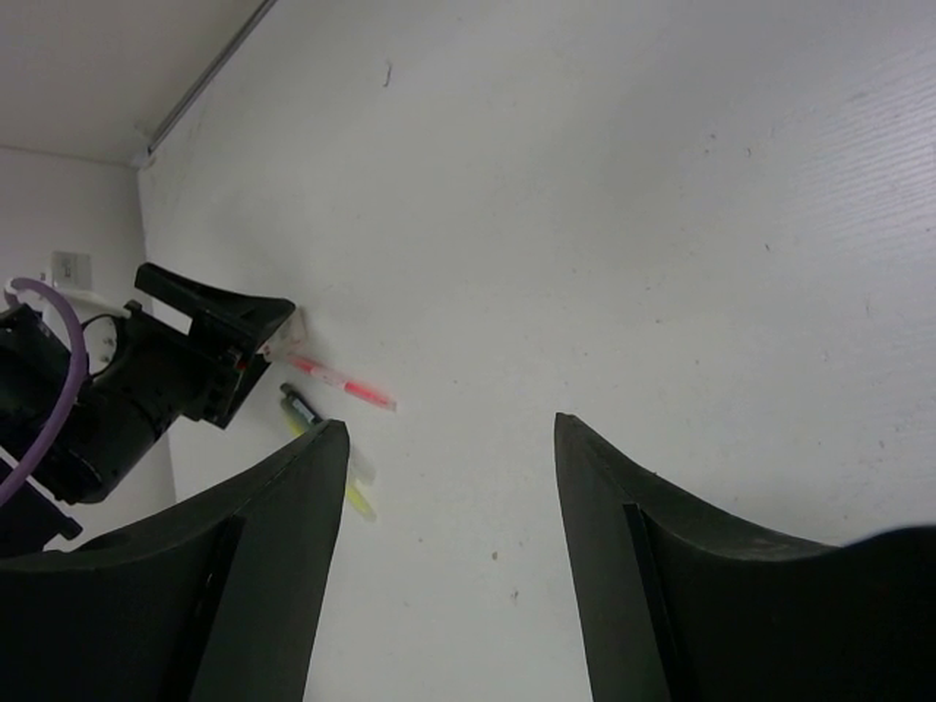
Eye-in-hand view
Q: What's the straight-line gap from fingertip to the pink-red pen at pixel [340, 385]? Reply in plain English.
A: The separation between the fingertips and the pink-red pen at pixel [340, 385] measures 13.4 inches.
